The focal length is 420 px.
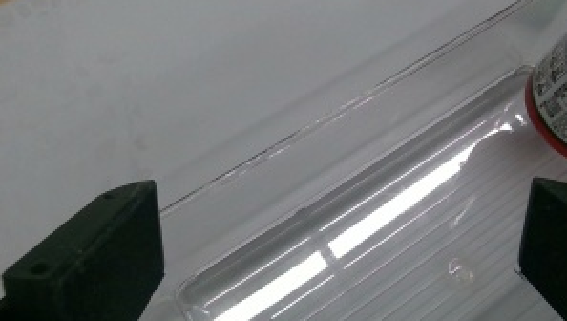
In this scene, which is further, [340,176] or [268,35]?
[268,35]

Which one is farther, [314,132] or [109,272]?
[314,132]

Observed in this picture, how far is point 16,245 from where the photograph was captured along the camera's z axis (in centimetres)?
22.7

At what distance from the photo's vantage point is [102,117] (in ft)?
0.853

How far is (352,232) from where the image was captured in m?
0.217

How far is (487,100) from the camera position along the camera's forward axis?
0.246m

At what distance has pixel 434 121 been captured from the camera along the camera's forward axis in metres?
0.243

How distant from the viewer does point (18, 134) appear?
0.847 ft

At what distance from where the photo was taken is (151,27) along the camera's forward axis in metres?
0.290

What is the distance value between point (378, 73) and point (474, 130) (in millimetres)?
68

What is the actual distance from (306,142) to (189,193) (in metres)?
0.072

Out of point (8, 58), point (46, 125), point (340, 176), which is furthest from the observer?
point (8, 58)

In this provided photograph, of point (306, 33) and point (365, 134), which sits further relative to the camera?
point (306, 33)

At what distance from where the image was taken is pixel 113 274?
0.075 m

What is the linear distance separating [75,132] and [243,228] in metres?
0.123

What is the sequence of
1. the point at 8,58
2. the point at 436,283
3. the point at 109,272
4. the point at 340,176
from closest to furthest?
the point at 109,272
the point at 436,283
the point at 340,176
the point at 8,58

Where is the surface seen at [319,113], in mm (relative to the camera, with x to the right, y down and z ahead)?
(22, -28, 251)

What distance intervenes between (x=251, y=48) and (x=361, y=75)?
75mm

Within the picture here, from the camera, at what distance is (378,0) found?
28.8 cm

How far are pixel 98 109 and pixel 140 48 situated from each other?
0.051 meters

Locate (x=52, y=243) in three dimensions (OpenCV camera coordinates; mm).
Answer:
(-39, 14, 70)

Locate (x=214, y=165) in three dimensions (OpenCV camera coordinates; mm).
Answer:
(-39, 3, 240)

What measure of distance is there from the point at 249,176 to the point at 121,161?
7.7 cm
